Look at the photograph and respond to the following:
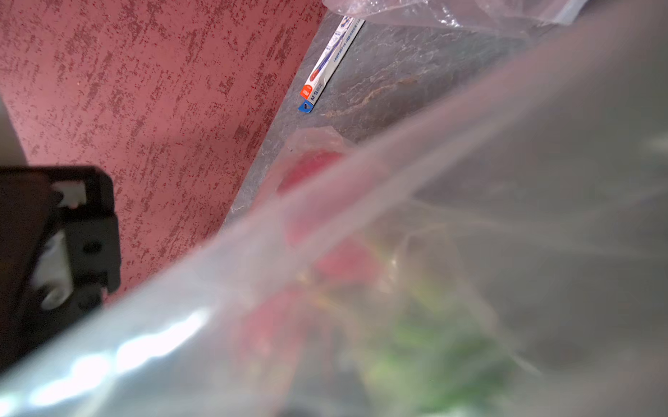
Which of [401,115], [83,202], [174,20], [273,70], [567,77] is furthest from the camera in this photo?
[273,70]

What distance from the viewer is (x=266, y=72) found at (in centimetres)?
57.7

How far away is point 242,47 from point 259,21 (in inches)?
2.63

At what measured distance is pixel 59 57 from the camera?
0.41 m

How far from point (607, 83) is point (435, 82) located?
0.12 meters

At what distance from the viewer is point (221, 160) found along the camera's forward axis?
1.974 ft

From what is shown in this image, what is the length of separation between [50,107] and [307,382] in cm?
62.5

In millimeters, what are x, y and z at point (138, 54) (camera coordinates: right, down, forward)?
(-383, -281, 454)

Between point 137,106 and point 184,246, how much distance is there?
33.1 cm

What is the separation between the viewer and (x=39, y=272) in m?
0.09

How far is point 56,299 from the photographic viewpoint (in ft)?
0.33

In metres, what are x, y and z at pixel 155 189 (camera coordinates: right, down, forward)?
(-0.421, -0.042, 0.554)

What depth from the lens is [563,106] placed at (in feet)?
0.51

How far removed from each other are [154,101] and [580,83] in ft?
2.12

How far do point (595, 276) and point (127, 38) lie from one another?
693 millimetres

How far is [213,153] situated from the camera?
0.59 m

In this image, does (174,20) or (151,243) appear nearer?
(174,20)

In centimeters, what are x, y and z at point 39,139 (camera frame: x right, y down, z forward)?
(-55.0, -12.1, 42.9)

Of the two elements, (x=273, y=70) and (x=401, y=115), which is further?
(x=273, y=70)

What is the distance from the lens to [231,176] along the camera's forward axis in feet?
2.07

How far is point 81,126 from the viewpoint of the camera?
0.45m

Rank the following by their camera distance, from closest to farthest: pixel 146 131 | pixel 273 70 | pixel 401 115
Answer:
pixel 401 115 < pixel 146 131 < pixel 273 70
